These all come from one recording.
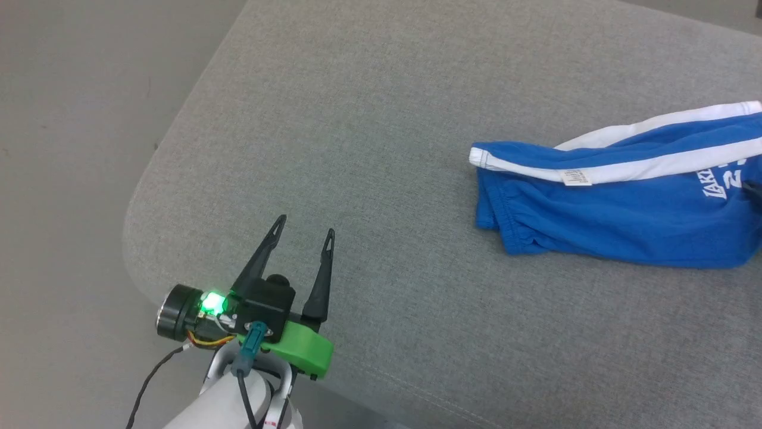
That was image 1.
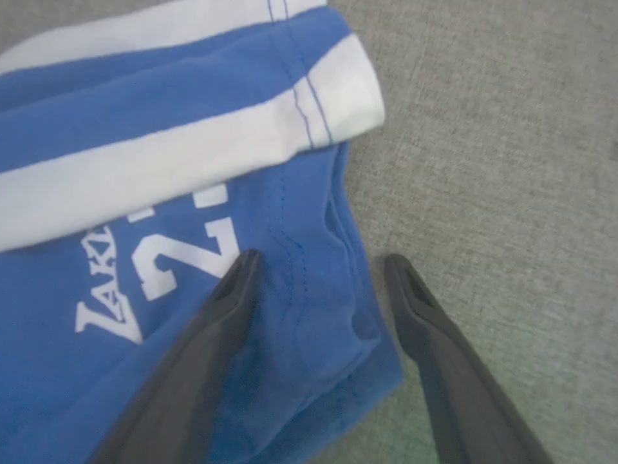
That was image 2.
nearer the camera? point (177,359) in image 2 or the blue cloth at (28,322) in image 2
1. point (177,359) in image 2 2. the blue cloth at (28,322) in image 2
1
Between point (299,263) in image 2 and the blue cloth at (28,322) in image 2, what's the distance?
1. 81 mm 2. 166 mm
1
